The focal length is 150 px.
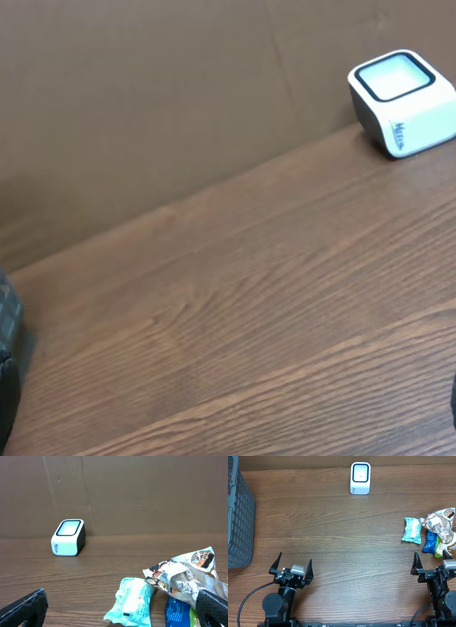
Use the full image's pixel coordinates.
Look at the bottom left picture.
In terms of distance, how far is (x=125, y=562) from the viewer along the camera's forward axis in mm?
447

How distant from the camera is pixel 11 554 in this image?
21.96 inches

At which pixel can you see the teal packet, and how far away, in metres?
(131, 600), 0.272 metres

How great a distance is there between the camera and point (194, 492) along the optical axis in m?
0.54

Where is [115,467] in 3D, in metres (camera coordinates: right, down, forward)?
(0.006, -0.259, 0.534)

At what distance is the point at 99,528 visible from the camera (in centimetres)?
63.9

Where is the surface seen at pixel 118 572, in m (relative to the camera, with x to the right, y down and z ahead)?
(0.011, 0.083, 0.410)

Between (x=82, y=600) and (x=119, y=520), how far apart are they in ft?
1.19

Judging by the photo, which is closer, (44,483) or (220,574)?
(220,574)

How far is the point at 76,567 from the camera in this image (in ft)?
1.47

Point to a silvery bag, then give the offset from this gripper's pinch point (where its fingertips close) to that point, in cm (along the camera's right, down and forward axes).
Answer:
(186,575), offset (11.3, 2.1, 14.9)

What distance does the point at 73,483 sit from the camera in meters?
0.57

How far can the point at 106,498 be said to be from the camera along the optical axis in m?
0.58

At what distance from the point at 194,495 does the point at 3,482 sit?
720mm

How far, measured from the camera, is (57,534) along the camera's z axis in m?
0.52

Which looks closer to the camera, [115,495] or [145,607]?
[145,607]

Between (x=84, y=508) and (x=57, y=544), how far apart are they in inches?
7.49

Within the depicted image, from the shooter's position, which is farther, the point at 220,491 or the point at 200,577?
the point at 220,491

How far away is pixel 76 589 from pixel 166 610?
20.6cm
